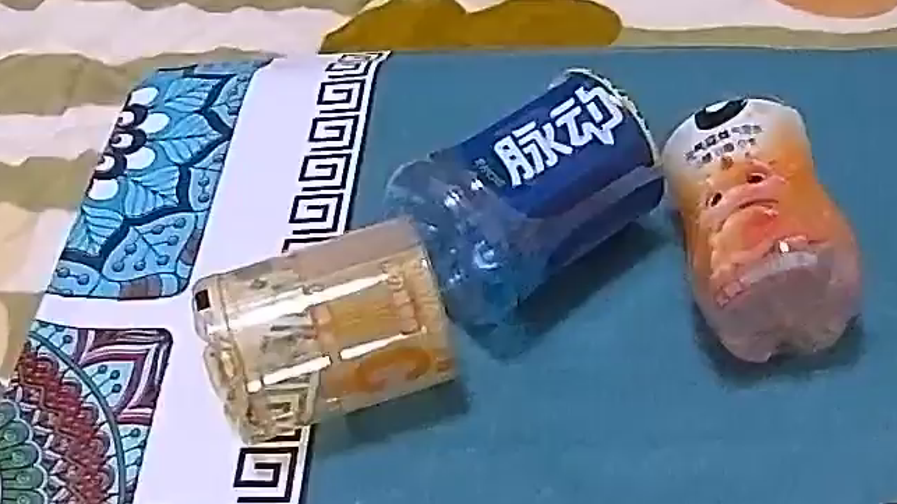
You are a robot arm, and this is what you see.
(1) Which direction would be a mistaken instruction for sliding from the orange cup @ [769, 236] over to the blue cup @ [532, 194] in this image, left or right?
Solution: right
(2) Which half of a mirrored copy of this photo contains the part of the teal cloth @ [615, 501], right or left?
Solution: left
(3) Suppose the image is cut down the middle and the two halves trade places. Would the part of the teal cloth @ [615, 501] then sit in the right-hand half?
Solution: no
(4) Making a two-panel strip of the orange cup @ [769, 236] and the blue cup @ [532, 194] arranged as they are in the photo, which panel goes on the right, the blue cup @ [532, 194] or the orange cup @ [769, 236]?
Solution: the orange cup
